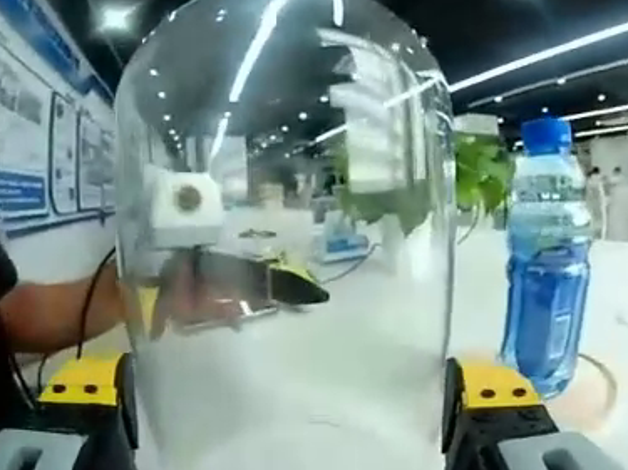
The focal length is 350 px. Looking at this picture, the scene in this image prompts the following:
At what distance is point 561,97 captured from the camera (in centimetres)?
398.3

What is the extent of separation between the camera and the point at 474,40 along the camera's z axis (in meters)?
3.333

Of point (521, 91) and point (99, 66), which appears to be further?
point (521, 91)

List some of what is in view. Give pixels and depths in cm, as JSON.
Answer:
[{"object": "Mizone bottle", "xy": [550, 255], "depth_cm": 20.0}]

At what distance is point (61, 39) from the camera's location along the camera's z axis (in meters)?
2.221

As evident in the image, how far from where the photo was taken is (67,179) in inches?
109.46

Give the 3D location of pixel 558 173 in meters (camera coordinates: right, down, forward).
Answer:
(0.170, -0.036, 0.200)

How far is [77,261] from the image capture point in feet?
9.793

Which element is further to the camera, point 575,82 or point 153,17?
point 575,82

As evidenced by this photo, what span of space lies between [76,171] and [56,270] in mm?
1214

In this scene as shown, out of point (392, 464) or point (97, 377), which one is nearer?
point (97, 377)

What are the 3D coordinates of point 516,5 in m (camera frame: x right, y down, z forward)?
(2.065, -2.153, 2.521)

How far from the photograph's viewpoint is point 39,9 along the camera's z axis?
5.433 feet

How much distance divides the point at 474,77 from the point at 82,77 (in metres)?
5.044

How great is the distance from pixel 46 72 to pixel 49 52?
0.194 m

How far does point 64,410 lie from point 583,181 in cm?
29.8

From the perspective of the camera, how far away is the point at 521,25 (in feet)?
9.262

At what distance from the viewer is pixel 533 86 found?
4.099 metres
